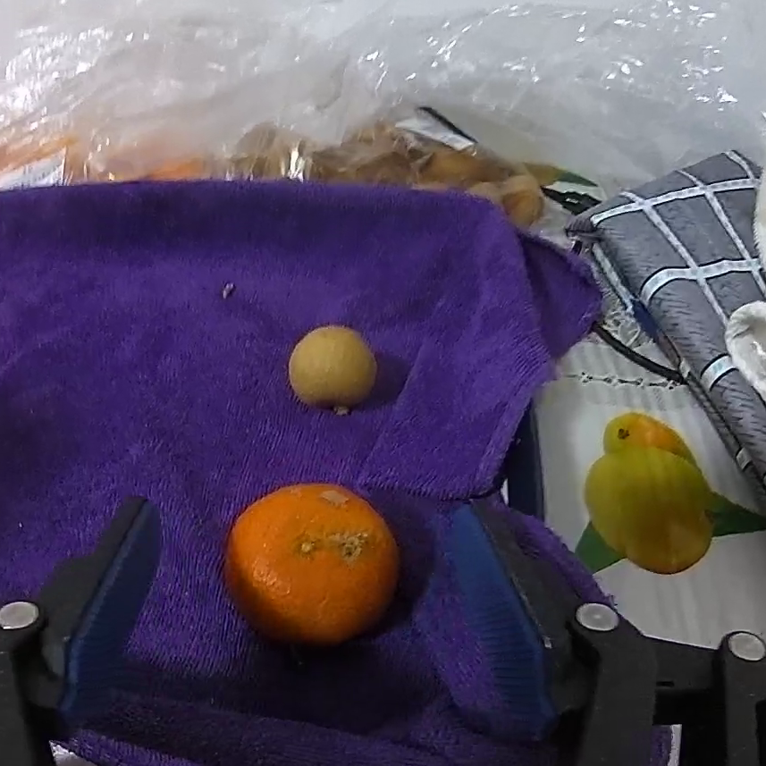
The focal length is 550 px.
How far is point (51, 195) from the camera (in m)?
0.245
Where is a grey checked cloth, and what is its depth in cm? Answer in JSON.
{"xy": [688, 306], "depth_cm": 16.6}
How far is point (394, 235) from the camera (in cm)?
21.9
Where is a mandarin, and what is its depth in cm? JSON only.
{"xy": [312, 565], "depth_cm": 11.5}
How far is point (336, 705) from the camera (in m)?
0.114
